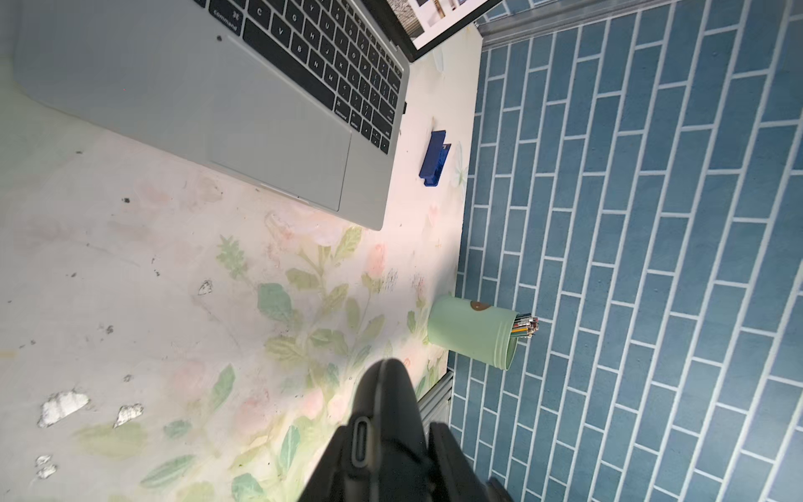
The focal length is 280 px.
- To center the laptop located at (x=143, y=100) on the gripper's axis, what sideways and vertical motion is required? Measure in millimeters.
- left 153 mm, then up 97 mm
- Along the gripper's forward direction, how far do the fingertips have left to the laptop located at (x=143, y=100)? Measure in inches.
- approx. 5.4 in
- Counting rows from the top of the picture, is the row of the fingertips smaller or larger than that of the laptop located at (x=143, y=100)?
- larger
